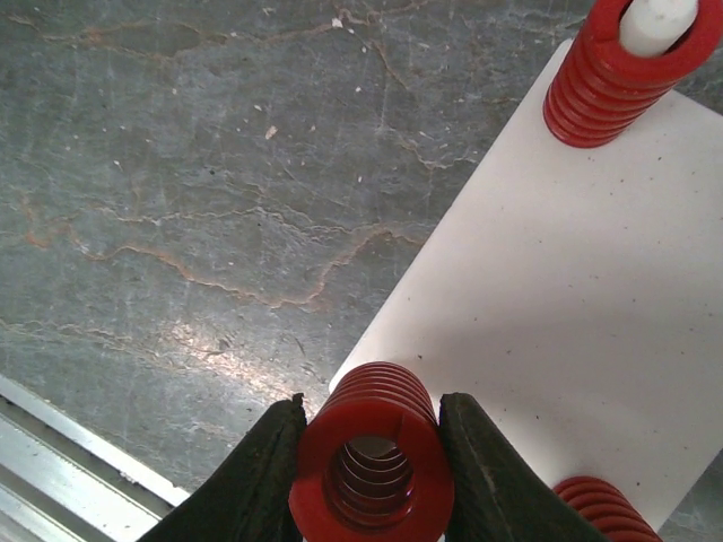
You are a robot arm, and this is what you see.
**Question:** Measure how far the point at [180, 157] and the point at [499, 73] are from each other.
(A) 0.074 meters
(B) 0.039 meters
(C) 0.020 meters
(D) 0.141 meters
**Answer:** (D)

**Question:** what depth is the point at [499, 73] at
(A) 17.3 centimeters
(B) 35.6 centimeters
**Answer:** (A)

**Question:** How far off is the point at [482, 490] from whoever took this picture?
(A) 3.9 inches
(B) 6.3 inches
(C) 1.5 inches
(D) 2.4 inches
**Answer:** (D)

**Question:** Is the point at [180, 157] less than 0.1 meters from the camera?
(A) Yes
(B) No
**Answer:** (B)

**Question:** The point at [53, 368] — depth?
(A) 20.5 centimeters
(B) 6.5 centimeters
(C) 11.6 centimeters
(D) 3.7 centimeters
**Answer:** (A)

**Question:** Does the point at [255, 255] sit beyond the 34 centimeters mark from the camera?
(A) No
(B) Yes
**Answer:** (A)

